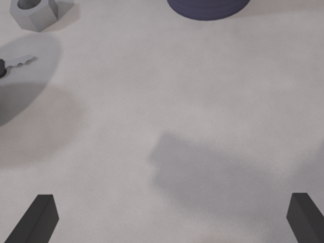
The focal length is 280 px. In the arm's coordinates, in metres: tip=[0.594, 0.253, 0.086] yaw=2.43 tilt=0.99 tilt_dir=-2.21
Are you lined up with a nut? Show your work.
Nut: pixel (35, 15)
Where the gripper would land, going straight down: (181, 225)
Offset right in the picture ~ -0.114 m
Offset up in the picture ~ 0.162 m
Picture right, in the arm's axes = (cos(yaw), sin(yaw)) = (cos(2.43), sin(2.43)) = (-0.757, 0.653)
Picture up, in the arm's axes = (-sin(yaw), cos(yaw)) = (-0.653, -0.757)
Move = offset right * picture right + offset up * picture up = -0.114 * (-0.757, 0.653) + 0.162 * (-0.653, -0.757) = (-0.019, -0.197) m
Target = tip + move = (0.594, 0.253) + (-0.019, -0.197) = (0.575, 0.056) m
Distance to move = sqrt((-0.019)**2 + (-0.197)**2) = 0.198 m
Lined up (within 0.02 m)? 0.198 >= 0.02, so no
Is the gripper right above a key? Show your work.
Key: pixel (14, 63)
Where the gripper would land, going straight down: (181, 225)
Offset right in the picture ~ -0.129 m
Offset up in the picture ~ 0.124 m
Picture right, in the arm's axes = (cos(yaw), sin(yaw)) = (cos(2.43), sin(2.43)) = (-0.757, 0.653)
Picture up, in the arm's axes = (-sin(yaw), cos(yaw)) = (-0.653, -0.757)
Move = offset right * picture right + offset up * picture up = -0.129 * (-0.757, 0.653) + 0.124 * (-0.653, -0.757) = (0.017, -0.178) m
Target = tip + move = (0.594, 0.253) + (0.017, -0.178) = (0.611, 0.075) m
Distance to move = sqrt(0.017**2 + (-0.178)**2) = 0.179 m
Lined up (within 0.02 m)? 0.179 >= 0.02, so no
